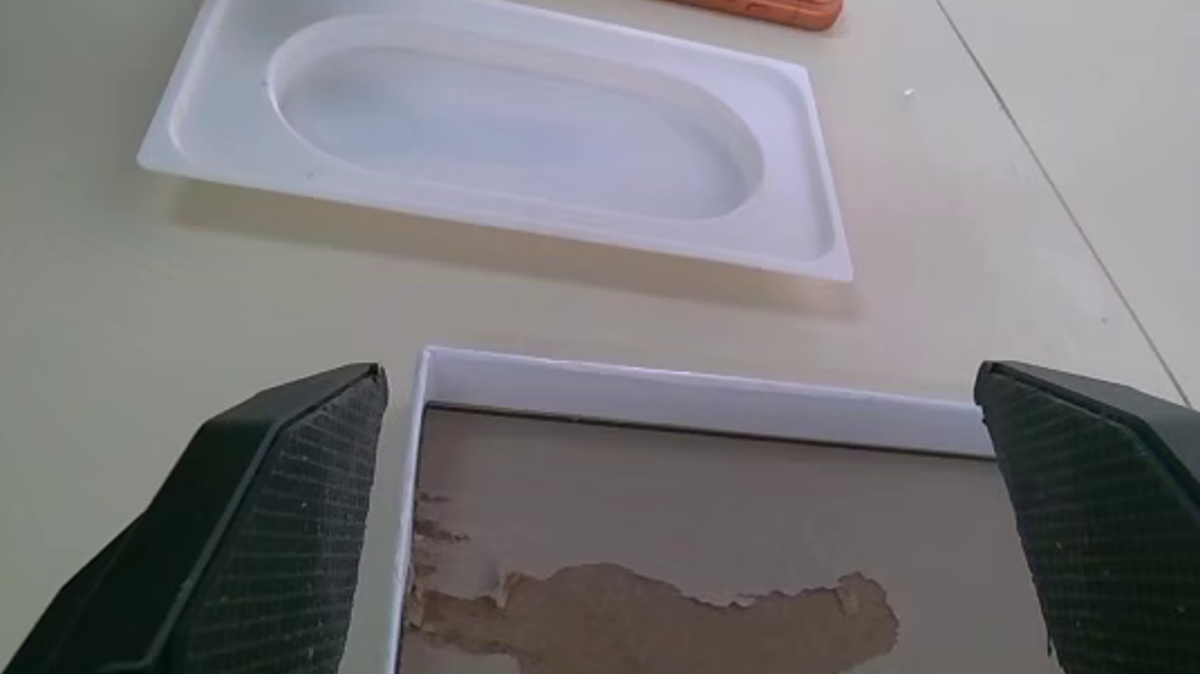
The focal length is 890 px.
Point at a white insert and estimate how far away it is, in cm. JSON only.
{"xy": [327, 81], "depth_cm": 24.4}
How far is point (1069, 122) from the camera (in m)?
0.338
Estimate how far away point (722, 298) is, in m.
0.235
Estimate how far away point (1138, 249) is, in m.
0.299
